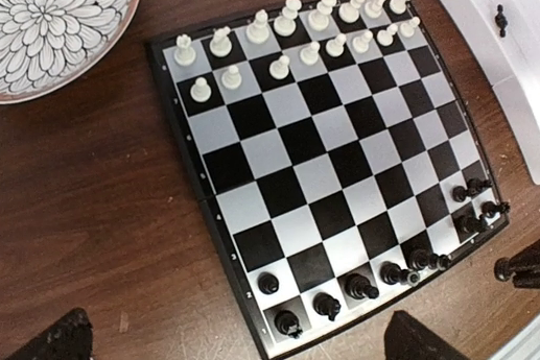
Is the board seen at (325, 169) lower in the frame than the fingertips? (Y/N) N
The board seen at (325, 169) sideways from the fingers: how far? 69 millimeters right
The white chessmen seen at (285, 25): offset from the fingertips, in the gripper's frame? 40 millimeters right, 68 millimeters up, 251 millimeters forward
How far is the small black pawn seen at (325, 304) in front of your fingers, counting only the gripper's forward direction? 116 millimeters
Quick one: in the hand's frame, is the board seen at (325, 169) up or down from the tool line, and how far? 39 millimeters down
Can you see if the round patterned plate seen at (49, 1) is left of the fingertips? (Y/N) Y
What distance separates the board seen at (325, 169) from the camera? 275 millimeters
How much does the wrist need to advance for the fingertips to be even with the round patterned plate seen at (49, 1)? 264 millimeters
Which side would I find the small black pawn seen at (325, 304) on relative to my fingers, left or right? right
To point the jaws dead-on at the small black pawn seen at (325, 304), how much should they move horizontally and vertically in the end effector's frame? 67 millimeters right, 122 millimeters down
